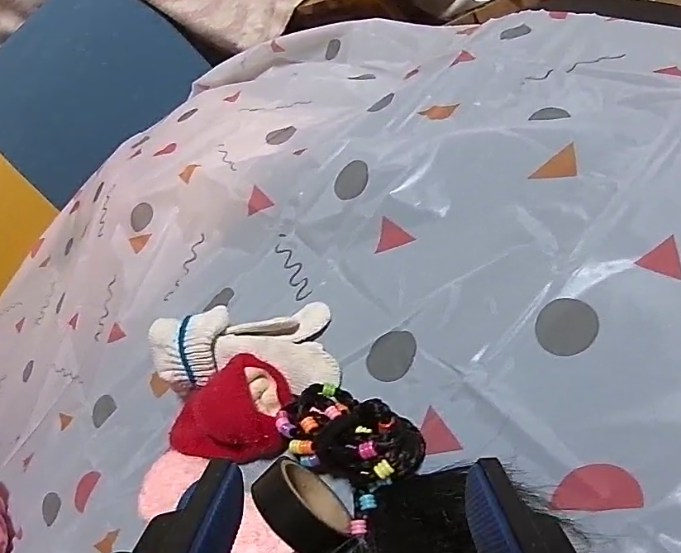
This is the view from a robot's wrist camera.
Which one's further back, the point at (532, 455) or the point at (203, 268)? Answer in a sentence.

Seen from the camera, of the point at (532, 455) and the point at (203, 268) the further one is the point at (203, 268).

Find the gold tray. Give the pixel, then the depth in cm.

I don't see any gold tray in this image.

